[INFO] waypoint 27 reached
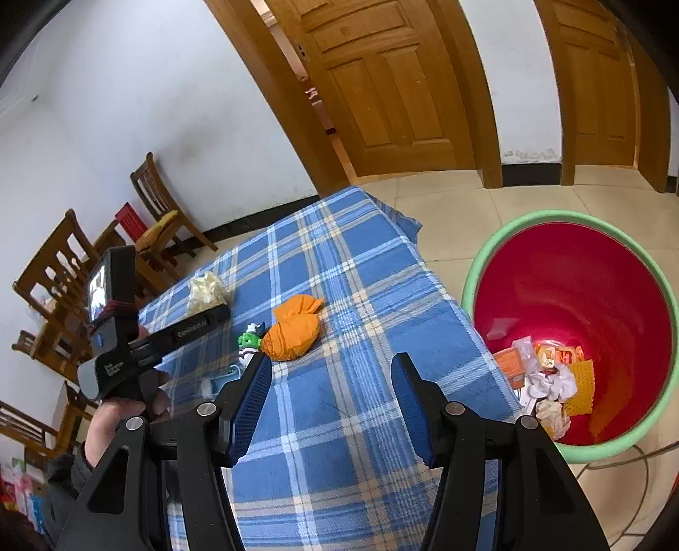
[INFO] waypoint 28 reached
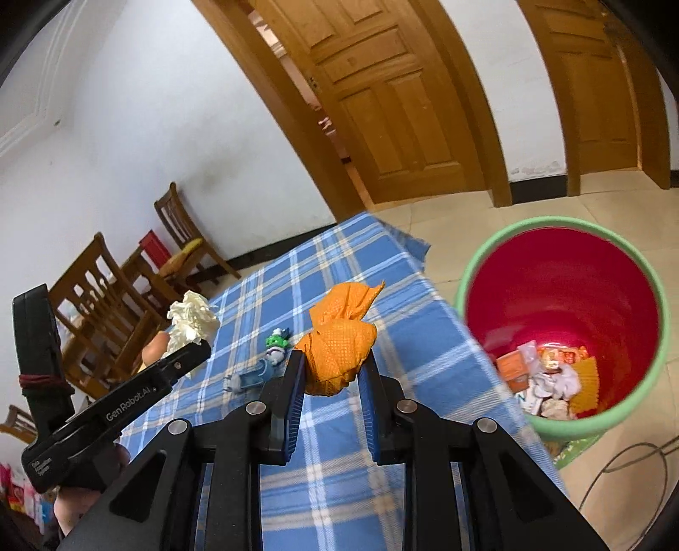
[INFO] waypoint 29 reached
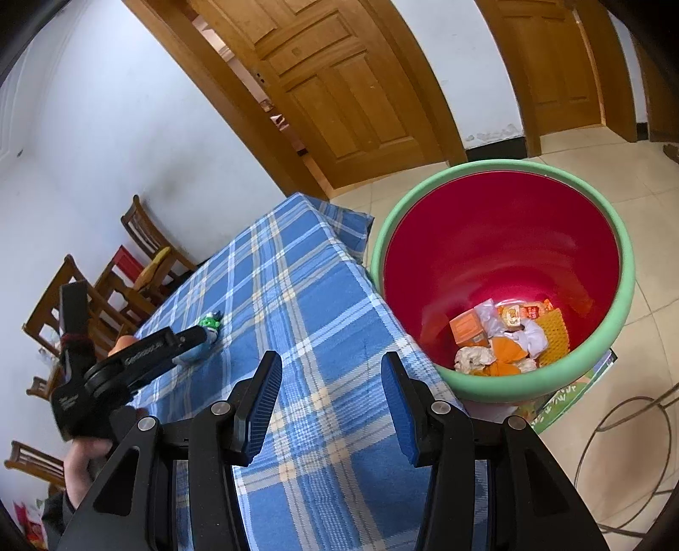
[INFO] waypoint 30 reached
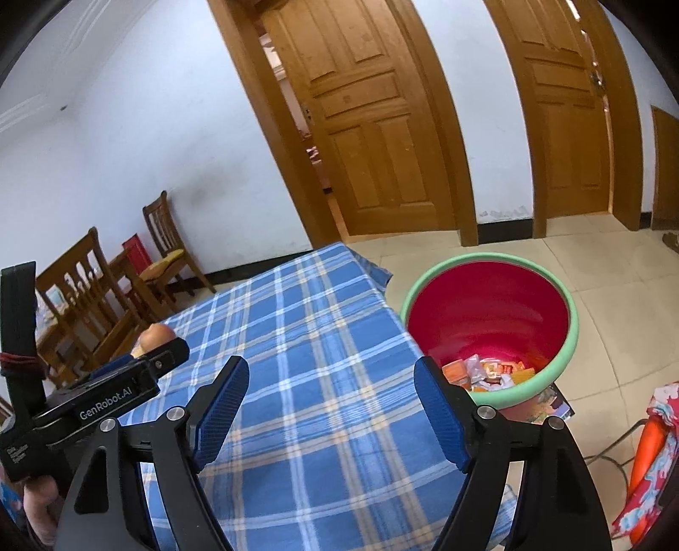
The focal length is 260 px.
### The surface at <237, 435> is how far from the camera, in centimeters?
24.2 cm

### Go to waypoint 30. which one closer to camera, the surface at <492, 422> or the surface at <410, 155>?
the surface at <492, 422>

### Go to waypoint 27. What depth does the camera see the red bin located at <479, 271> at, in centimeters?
21.5 cm

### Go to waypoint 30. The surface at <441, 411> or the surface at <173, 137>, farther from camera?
the surface at <173, 137>

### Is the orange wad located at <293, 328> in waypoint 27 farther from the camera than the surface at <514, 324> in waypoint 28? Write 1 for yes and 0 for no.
0

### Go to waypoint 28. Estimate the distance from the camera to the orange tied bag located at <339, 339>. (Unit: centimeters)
11.8 cm

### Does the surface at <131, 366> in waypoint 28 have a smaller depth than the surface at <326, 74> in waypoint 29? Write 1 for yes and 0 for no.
1

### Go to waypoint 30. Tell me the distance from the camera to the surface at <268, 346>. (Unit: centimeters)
35.2 cm

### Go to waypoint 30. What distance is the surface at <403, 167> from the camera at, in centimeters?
140.6 cm

